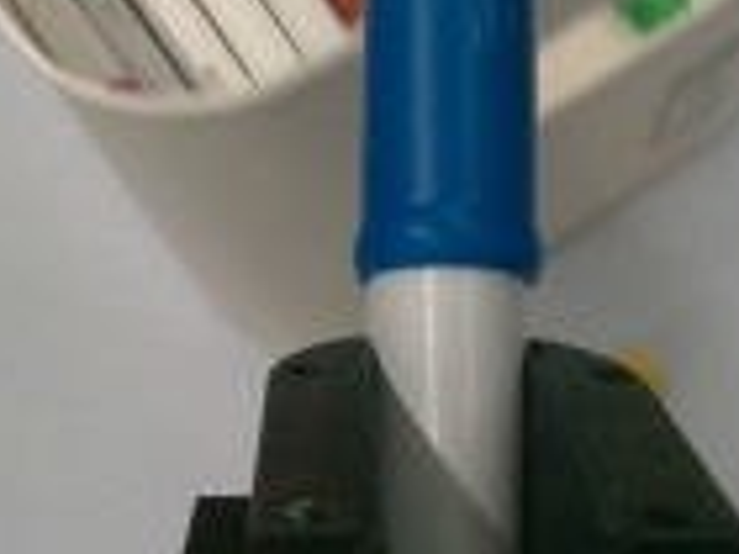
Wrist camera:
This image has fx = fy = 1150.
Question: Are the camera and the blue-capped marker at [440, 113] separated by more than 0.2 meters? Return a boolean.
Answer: false

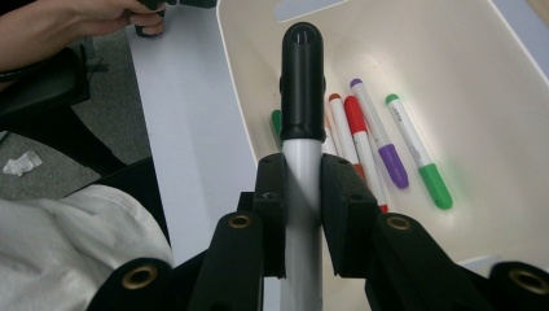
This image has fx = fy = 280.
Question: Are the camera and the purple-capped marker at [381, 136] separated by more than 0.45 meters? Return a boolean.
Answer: false

